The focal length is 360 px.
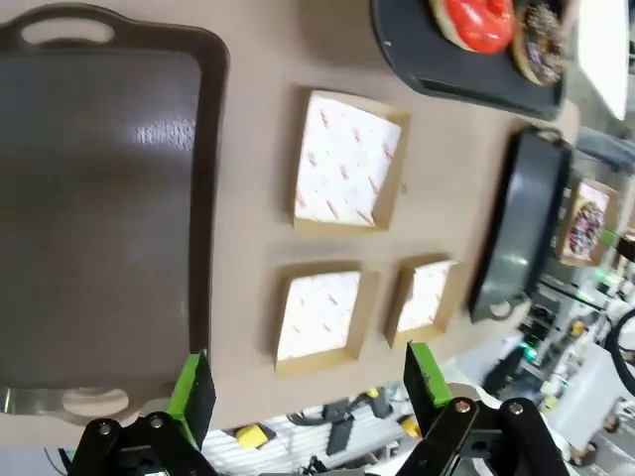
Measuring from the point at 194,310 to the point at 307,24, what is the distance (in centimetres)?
31.5

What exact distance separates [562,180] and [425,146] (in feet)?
1.535

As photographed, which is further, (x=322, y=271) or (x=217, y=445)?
(x=217, y=445)

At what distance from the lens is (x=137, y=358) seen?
350mm

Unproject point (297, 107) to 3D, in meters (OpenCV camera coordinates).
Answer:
(-0.020, -0.136, 0.343)

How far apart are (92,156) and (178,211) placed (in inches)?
3.79

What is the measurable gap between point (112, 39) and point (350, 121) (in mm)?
256

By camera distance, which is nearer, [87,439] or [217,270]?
[87,439]

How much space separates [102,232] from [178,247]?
0.248 ft

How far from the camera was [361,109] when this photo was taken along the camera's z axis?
378mm

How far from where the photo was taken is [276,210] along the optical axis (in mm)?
375

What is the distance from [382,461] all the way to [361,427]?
0.788 ft

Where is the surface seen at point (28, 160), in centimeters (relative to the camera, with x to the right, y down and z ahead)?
(-24.6, -7.0, 22.9)

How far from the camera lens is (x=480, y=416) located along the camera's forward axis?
0.317 feet

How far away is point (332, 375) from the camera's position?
526 millimetres

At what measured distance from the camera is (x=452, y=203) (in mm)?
515

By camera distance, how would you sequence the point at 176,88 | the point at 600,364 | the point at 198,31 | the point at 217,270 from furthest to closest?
the point at 600,364
the point at 217,270
the point at 176,88
the point at 198,31

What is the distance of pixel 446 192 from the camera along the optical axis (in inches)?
19.63

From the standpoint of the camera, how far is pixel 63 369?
30.7 centimetres

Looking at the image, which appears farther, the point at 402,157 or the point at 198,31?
the point at 402,157

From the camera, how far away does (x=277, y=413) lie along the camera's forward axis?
502 mm

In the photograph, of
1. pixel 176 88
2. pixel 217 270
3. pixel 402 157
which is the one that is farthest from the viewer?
pixel 402 157

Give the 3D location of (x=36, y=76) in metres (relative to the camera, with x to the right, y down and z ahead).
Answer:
(-0.232, -0.137, 0.207)
